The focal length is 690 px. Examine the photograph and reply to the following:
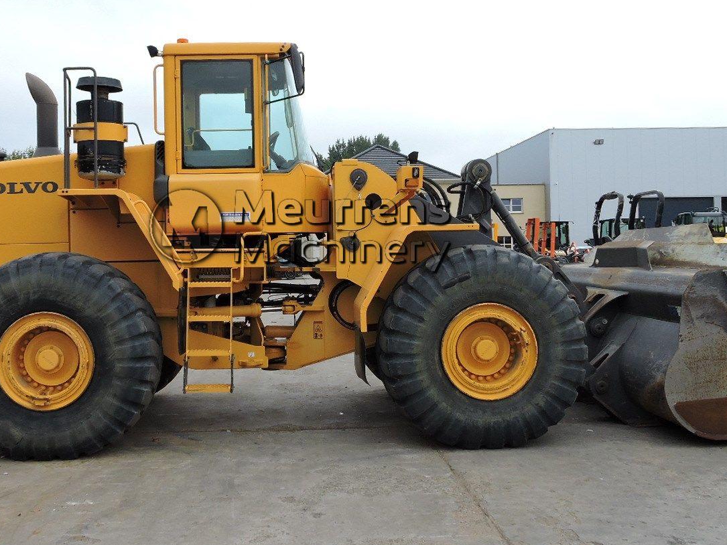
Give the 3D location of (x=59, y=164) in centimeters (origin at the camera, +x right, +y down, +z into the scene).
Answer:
(-241, -86, 528)

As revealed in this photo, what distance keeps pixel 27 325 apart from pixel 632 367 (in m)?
4.53

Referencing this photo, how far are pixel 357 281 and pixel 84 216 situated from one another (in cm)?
225

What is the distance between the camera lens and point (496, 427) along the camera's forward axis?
5.00m

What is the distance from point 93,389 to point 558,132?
37.9 meters

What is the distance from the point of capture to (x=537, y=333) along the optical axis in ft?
16.6

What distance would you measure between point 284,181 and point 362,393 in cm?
270

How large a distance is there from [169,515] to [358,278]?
7.10ft

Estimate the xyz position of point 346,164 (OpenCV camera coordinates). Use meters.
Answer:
(-0.13, -0.82, 5.18)

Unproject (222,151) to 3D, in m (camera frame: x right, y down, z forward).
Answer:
(-1.08, -0.93, 5.20)

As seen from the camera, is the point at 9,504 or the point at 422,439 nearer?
the point at 9,504

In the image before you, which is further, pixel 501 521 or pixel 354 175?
pixel 354 175

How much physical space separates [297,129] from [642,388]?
3.31 meters

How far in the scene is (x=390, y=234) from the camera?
5230mm

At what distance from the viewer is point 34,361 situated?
4794mm

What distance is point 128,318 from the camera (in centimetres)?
472

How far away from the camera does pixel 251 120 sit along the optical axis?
5186mm

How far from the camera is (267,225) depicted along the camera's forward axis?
5244 millimetres

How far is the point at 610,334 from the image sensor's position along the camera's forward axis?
6.20m

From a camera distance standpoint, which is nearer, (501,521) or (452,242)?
(501,521)

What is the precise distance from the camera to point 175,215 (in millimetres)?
5092
